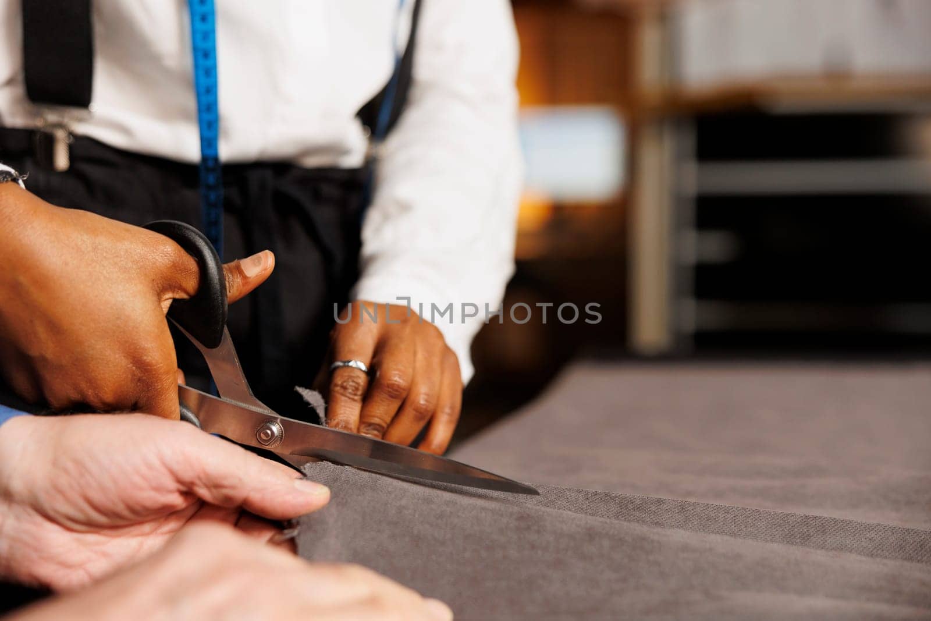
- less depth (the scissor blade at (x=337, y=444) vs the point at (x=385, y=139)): The scissor blade at (x=337, y=444).
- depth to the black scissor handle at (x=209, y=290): 54.1 cm.
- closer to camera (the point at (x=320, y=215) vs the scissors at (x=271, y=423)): The scissors at (x=271, y=423).
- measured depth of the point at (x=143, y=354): 52.1 cm.
